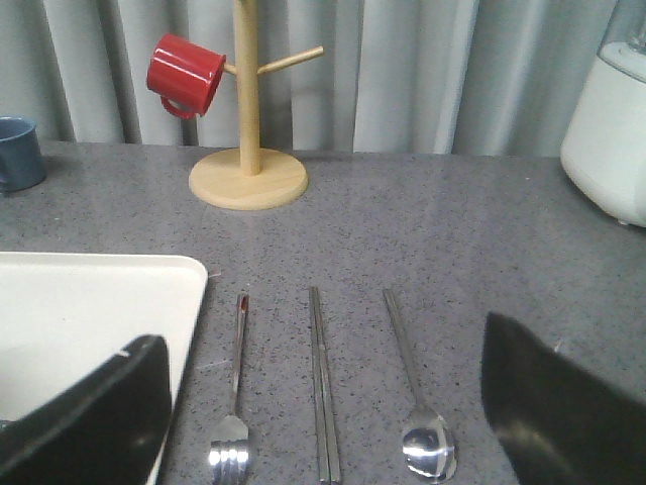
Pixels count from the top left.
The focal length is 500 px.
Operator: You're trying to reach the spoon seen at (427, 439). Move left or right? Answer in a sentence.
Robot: Relative to the end effector, the spoon seen at (427, 439) falls on the right.
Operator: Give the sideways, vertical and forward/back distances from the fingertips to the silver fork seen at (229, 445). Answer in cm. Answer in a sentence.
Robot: The move that takes the tool tip to the silver fork seen at (229, 445), in its own frame, is 6.4 cm left, 17.8 cm down and 16.2 cm forward.
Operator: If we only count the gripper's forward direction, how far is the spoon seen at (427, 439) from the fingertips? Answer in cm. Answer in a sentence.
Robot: Along where the gripper points, the separation between its tips and the spoon seen at (427, 439) is 17.3 cm.
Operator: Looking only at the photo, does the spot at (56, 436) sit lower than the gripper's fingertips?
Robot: Yes.
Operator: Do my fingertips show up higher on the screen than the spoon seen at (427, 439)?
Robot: Yes.
